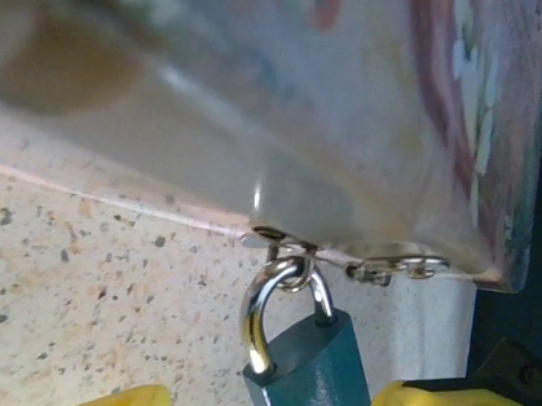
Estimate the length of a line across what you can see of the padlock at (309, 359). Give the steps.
Physical span ≈ 2.5 cm
Opposite edges: (243, 376), (358, 348)
Span in pixels = √((358 - 243)² + (376 - 348)²) = 118 px
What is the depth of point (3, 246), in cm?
10.3
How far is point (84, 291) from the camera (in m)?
0.122
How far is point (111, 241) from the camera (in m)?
0.127
